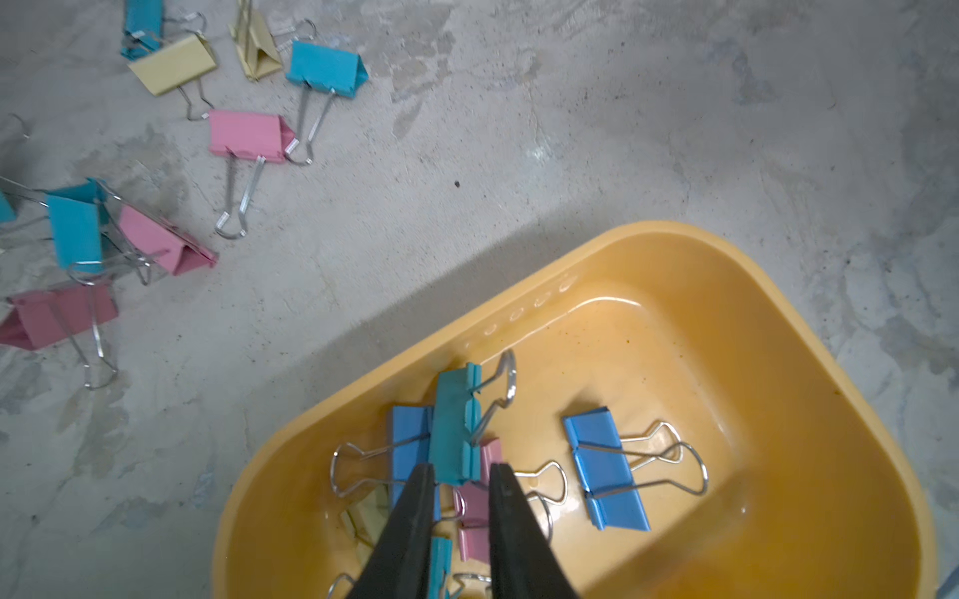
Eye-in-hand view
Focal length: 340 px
Someone says the yellow clip at (175, 65) is farther from the camera than the teal clip at (454, 454). Are they right? Format: JSON -> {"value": "yes"}
Would pushing the yellow clip at (175, 65) toward the gripper mean moving it leftward in the camera's view? Format: JSON -> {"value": "no"}
If the robot visits the yellow clip at (175, 65) first and then the teal clip at (454, 454), which way does it travel between them, left or right? Format: JSON -> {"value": "right"}
To bring the teal clip at (454, 454) horizontally closer to the blue clip at (75, 204), is moving it leftward in the image the wrong way? Format: JSON -> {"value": "no"}
If you swept your eyes up from the bottom edge of the picture, which of the yellow clip at (175, 65) or the blue clip at (75, 204) would you come to first? Format: JSON -> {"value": "the blue clip"}
Is it false that the teal clip at (454, 454) is closer to the camera than the yellow clip at (175, 65)? Format: JSON -> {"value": "no"}
